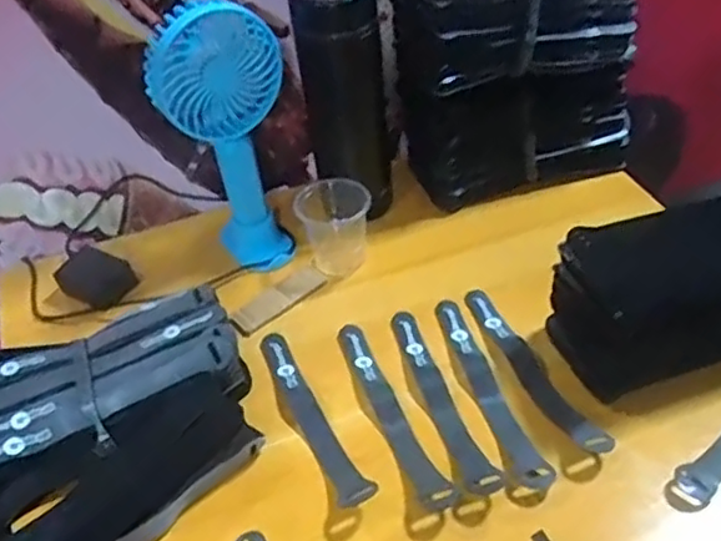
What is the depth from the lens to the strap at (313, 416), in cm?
53.3
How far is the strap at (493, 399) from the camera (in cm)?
54.2
